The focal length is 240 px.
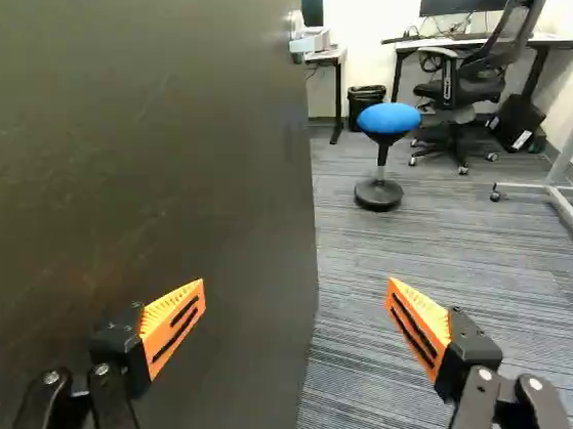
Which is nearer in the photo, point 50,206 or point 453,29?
point 50,206

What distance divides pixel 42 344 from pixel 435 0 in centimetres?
276.8

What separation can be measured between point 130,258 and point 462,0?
275.4 cm

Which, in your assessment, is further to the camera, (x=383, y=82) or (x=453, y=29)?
(x=383, y=82)

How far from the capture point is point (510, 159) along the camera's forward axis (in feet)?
6.264

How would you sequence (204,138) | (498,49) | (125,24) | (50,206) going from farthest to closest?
(498,49), (204,138), (125,24), (50,206)

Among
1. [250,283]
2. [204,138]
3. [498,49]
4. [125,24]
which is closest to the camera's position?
[125,24]

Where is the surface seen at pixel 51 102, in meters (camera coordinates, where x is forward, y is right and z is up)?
(0.119, -0.113, 0.054)

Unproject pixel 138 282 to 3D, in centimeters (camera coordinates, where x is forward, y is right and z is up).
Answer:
(16.6, -10.2, -4.7)

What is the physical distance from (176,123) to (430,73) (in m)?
2.798

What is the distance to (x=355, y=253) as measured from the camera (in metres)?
1.336

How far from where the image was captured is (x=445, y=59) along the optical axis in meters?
1.557

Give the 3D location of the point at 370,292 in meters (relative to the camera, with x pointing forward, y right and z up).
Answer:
(1.127, 0.398, -0.370)

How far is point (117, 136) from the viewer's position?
150 mm

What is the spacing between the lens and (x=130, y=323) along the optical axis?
0.120 m

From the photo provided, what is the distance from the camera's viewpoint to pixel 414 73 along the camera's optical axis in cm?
237.0

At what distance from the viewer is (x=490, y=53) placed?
4.784 feet

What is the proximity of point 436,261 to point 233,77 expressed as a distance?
1314 mm

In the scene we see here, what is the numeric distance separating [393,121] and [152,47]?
1.321m

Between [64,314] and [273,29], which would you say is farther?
[273,29]

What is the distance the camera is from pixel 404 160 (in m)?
2.105

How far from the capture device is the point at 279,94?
1.385 feet

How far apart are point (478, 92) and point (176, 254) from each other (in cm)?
212.0
